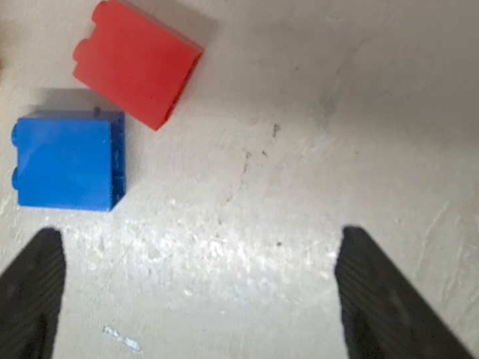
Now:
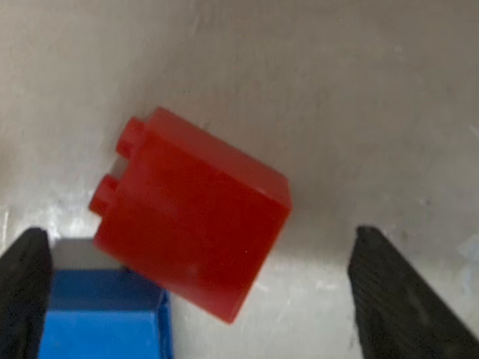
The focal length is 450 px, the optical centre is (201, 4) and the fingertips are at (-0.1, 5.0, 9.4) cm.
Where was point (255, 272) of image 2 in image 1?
[176, 98]
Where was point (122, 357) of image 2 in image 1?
[86, 152]
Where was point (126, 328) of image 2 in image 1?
[89, 132]
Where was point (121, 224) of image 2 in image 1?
[90, 66]
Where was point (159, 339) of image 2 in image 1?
[111, 142]
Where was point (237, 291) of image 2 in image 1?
[163, 110]
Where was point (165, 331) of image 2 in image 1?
[118, 145]
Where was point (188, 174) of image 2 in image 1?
[134, 31]
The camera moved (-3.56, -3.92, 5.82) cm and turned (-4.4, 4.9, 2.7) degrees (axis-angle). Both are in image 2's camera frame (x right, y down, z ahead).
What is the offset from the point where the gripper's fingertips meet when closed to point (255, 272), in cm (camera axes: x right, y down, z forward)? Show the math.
In image 1: (176, 98)
Lens distortion: small
With the camera's turn undone = (176, 98) rotated by (4.4, -4.9, -2.7) degrees = (141, 65)
Disparity in y = 65 − 272 = -207 px
Pixels from centre = 65 − 4 = 61 px
Depth = (focal length × move down − pixels from centre × move ahead) / disparity = (450 × (-3.92) − 61 × 5.82) / (-207) = (-1764 − 355.02) / (-207) = -2119.02 / (-207) = 10.2 cm
Right of the camera ≈ 1.2 cm
Down from the camera ≈ 5.7 cm
Offset = (right, down, depth) − fingertips = (1.2, 5.7, 10.2) − (-0.1, 5.0, 9.4) = (1.3, 0.7, 0.8) cm
Between the fingers? yes
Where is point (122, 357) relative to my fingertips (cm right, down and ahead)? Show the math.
In image 1: (86, 152)
Lens distortion: small
With the camera's turn undone = (86, 152) rotated by (4.4, -4.9, -2.7) degrees = (54, 124)
Disparity in y = 124 − 357 = -233 px
Pixels from centre = 124 − 4 = 120 px
Depth = (focal length × move down − pixels from centre × move ahead) / disparity = (450 × (-3.92) − 120 × 5.82) / (-233) = (-1764 − 698.4) / (-233) = -2462.4 / (-233) = 10.6 cm
Right of the camera ≈ -1.9 cm
Down from the camera ≈ 7.8 cm
Offset = (right, down, depth) − fingertips = (-1.9, 7.8, 10.6) − (-0.1, 5.0, 9.4) = (-1.8, 2.8, 1.2) cm
Between the fingers? no
